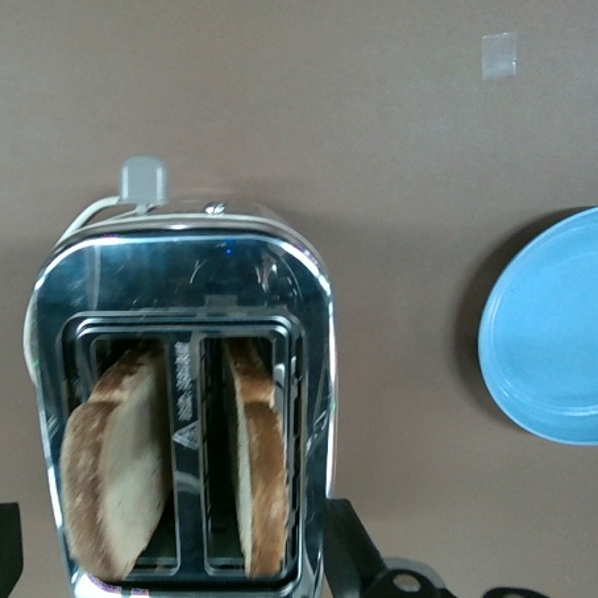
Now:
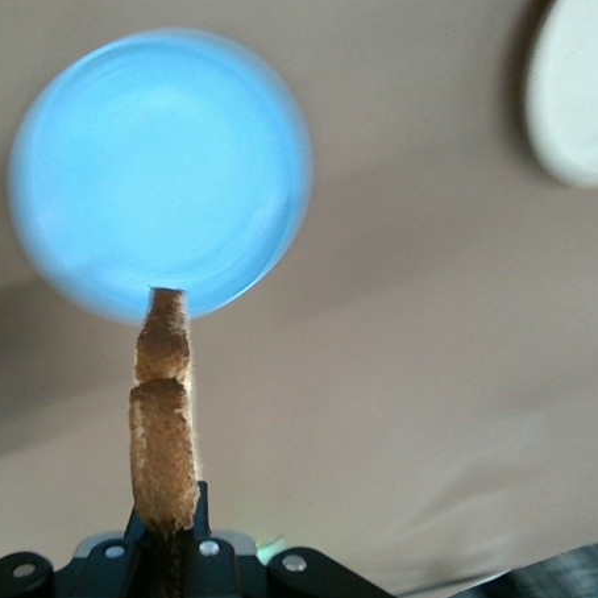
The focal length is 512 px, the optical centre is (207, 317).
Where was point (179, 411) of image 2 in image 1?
moved
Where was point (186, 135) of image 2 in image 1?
out of view
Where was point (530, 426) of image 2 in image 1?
out of view
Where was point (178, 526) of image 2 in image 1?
on the gripper
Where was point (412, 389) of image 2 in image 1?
out of view
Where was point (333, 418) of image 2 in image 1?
out of view
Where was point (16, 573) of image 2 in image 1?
on the gripper
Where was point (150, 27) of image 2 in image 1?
out of view
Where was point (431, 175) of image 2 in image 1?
out of view
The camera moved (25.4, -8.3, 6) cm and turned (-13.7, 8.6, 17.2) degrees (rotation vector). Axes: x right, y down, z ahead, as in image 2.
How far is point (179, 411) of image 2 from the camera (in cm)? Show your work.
Same point in image 1: it moved, so can't triangulate
Depth ≈ 13.9 cm
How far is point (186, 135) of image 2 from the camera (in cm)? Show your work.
Same point in image 1: out of view, so can't triangulate
Depth ≈ 35.7 cm
